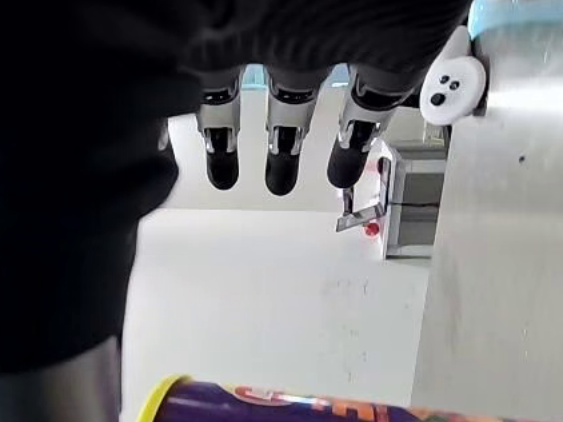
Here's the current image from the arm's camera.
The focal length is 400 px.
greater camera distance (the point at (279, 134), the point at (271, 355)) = point at (271, 355)
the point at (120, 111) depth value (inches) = 2.0
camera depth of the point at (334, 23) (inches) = 3.1
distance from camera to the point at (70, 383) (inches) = 2.2
